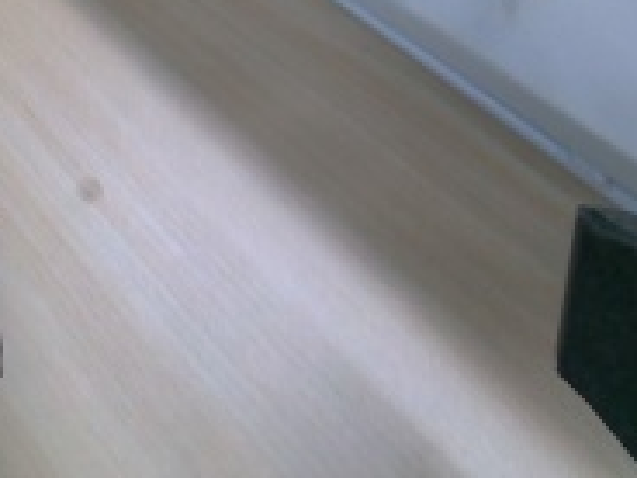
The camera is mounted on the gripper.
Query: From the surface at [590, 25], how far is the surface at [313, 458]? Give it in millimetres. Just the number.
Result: 119
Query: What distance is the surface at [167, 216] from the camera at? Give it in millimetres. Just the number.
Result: 173
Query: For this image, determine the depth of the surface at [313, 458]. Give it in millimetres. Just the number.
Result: 148
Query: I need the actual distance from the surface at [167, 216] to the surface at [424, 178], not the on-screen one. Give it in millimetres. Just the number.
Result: 61
